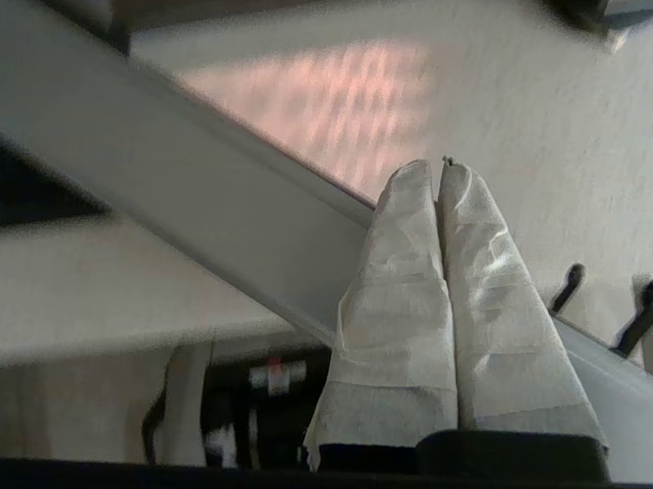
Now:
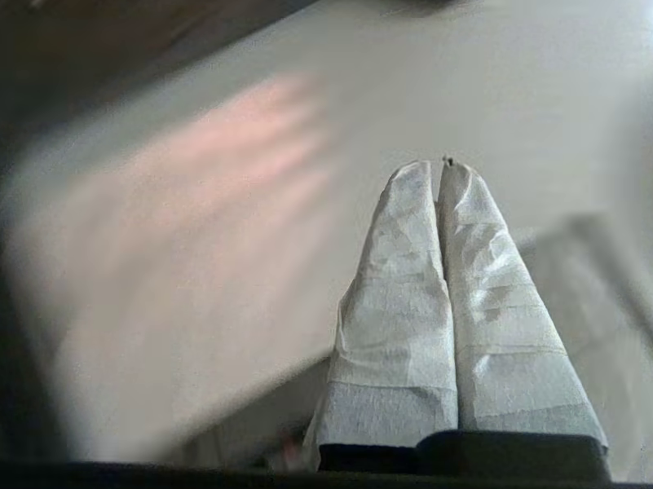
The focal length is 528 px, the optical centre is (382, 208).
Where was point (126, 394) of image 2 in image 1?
[170, 281]
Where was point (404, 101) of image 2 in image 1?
[520, 111]
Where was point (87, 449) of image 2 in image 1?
[121, 315]
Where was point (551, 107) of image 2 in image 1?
out of view
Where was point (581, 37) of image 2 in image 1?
out of view
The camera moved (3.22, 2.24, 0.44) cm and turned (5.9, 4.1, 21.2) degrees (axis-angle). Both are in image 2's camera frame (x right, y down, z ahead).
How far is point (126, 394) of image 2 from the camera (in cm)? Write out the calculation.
Same point in image 1: (170, 281)
Lens distortion: small
With the camera's turn undone = (170, 281) rotated by (-5.9, -4.1, -21.2) degrees = (173, 423)
Parallax in x = 173 - 126 = 47 px
Pixels from centre = 173 - 382 = -209 px
Depth = (focal length * move right - pixels from centre * move ahead) / parallax = (528 * 3.22 - (-209) * 0.44) / 47 = (1700.16 - (-91.96)) / 47 = 1792.12 / 47 = 38.1 cm
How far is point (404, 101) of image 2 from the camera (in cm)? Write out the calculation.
Same point in image 1: (520, 111)
Lens distortion: small
With the camera's turn undone = (520, 111) rotated by (-5.9, -4.1, -21.2) degrees = (446, 131)
Parallax in x = 446 - 404 = 42 px
Pixels from centre = 446 - 382 = 64 px
Depth = (focal length * move right - pixels from centre * move ahead) / parallax = (528 * 3.22 - 64 * 0.44) / 42 = (1700.16 - 28.16) / 42 = 1672 / 42 = 39.8 cm
